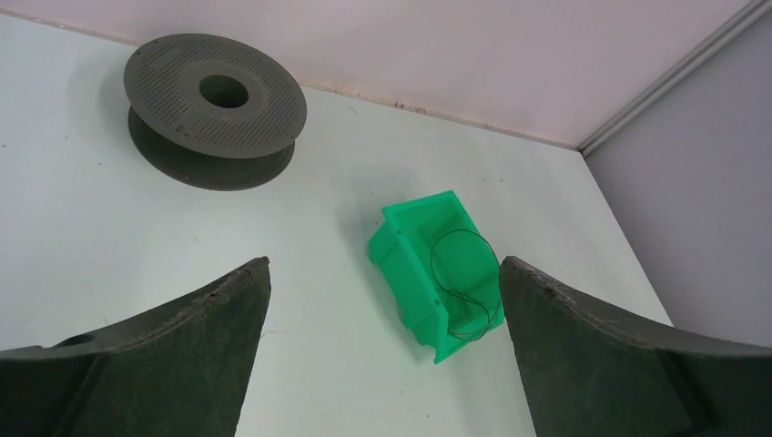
Input: Which vertical edge of the picture, right or left, is nearest to the spool?
Output: Left.
Input: Is more or less of the spool found on the photo's left half than on its right half?
Output: More.
